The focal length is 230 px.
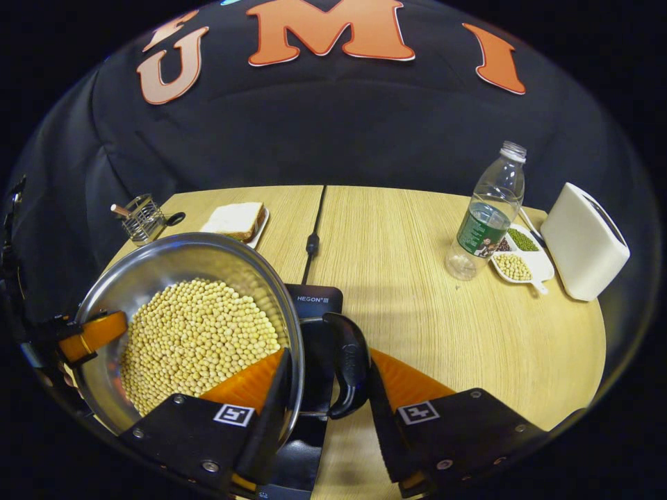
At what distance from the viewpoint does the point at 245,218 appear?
13.26 inches

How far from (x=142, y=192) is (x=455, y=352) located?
919mm

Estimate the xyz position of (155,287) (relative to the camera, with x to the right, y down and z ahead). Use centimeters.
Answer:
(-20.6, 4.8, 19.5)

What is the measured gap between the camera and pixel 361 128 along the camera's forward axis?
41.9 cm

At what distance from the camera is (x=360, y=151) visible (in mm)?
466

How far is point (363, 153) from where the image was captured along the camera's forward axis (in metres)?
0.47

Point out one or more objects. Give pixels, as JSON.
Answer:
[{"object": "cooktop", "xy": [315, 305]}]

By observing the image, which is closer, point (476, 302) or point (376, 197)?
point (476, 302)

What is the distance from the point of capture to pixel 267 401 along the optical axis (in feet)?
0.24

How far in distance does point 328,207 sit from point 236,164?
0.948ft

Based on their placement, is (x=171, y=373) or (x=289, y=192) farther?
(x=289, y=192)

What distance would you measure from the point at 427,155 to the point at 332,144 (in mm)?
229

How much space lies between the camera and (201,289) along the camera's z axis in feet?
0.68

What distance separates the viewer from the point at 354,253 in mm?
337

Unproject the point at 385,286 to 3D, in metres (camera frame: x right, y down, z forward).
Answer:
(0.070, 0.055, 0.291)

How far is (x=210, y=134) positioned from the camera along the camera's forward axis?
0.41 m

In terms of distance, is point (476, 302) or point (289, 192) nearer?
point (476, 302)

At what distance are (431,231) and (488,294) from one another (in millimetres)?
164
